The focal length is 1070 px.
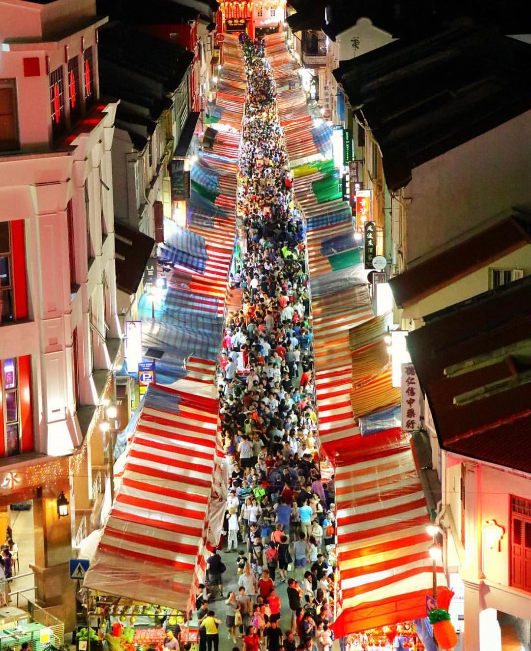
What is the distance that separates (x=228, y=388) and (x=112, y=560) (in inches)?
637

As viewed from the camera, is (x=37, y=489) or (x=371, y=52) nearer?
(x=37, y=489)

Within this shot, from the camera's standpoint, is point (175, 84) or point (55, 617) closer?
point (55, 617)

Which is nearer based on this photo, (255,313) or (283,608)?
(283,608)

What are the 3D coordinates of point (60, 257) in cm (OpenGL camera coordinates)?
(-439, 145, -2284)

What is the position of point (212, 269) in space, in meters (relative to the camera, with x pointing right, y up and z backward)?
(-2.19, 2.32, -44.19)

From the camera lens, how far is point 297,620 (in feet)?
78.8

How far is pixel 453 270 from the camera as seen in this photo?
26516mm

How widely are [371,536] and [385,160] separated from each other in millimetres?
11735

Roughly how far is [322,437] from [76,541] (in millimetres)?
7940

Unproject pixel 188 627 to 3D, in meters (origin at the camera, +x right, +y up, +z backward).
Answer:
(-1.76, -6.89, -24.34)

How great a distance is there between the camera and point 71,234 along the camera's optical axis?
1010 inches

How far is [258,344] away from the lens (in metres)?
41.6

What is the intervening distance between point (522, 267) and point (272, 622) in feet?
33.4

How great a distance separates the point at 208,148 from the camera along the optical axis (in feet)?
212

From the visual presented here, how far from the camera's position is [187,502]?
1020 inches

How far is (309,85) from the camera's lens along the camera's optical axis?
77000 millimetres

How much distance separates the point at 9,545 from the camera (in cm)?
2673

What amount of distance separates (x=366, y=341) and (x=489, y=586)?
608 inches

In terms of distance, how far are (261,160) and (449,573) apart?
5742 centimetres

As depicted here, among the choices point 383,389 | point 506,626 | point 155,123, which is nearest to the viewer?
point 506,626

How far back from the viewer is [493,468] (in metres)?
18.8

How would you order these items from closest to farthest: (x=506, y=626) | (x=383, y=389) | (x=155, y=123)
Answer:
(x=506, y=626) < (x=383, y=389) < (x=155, y=123)
